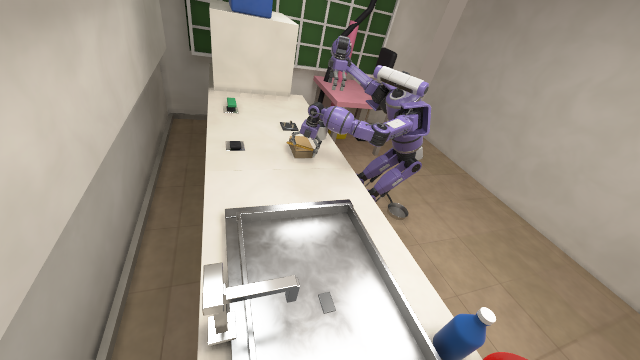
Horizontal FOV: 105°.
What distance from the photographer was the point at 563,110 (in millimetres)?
2584

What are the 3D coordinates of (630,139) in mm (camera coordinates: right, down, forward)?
(2698, -352, 2169)

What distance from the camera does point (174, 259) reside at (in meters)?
1.728

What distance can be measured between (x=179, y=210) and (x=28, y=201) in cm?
146.6

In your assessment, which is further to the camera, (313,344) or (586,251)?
(586,251)

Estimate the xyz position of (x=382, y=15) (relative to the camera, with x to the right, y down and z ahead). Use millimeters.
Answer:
(797, -2098, 3184)

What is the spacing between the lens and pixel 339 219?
106.8 centimetres

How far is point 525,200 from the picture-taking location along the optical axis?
9.659 ft

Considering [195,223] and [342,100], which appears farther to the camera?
[342,100]

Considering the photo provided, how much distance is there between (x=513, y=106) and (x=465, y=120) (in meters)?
0.643

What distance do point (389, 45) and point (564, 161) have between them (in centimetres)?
248.8

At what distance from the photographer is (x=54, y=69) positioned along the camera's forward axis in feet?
2.624

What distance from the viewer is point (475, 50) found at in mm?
3439

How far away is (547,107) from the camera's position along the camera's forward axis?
106.68 inches

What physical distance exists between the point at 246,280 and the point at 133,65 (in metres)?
1.602

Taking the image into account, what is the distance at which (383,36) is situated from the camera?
3.336 m

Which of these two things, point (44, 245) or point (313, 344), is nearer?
point (313, 344)

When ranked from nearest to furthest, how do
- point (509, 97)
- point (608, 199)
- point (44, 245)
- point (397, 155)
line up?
point (44, 245)
point (397, 155)
point (608, 199)
point (509, 97)

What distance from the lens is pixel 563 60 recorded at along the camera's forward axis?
2.568 metres

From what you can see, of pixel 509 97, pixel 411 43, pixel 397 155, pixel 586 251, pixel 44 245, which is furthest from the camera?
pixel 411 43

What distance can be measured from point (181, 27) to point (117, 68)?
1798mm

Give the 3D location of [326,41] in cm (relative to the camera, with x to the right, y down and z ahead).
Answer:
(8.3, -175.9, 317.1)

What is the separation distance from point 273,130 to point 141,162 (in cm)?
124.1
